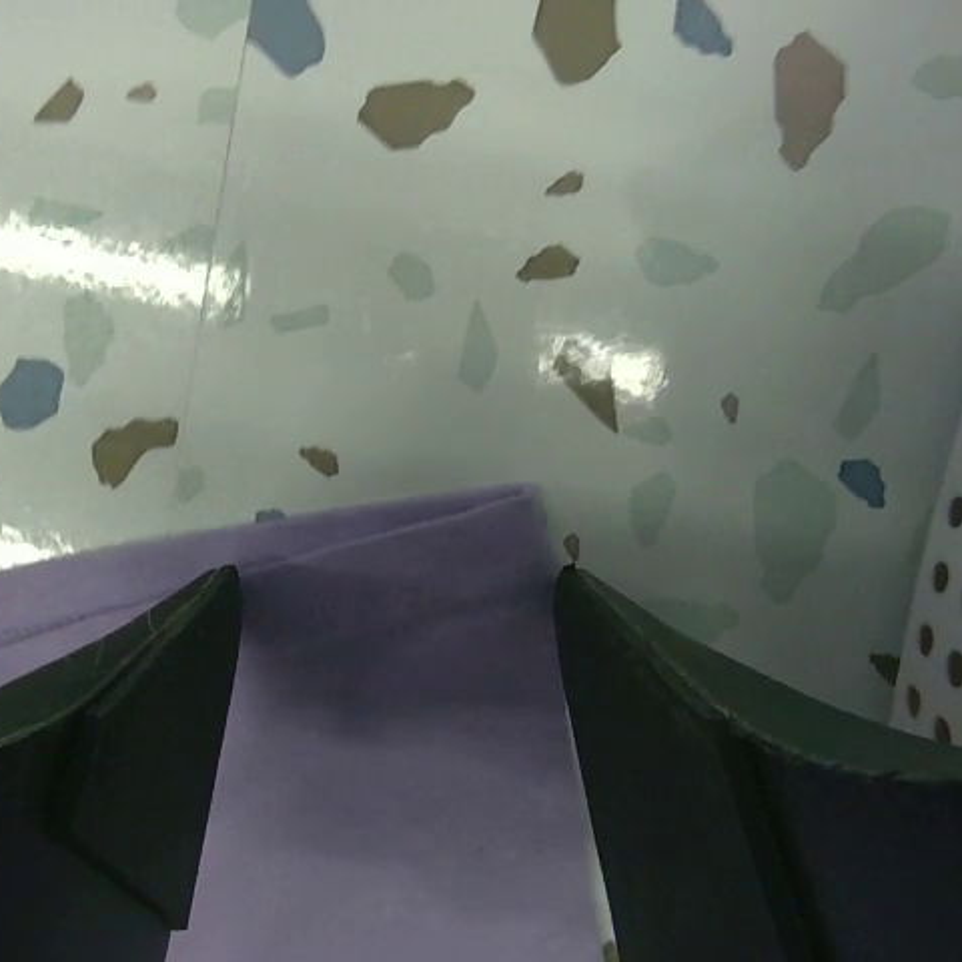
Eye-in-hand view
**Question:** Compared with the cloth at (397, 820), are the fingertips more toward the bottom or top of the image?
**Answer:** top

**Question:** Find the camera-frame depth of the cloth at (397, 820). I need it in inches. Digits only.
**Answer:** 6.5

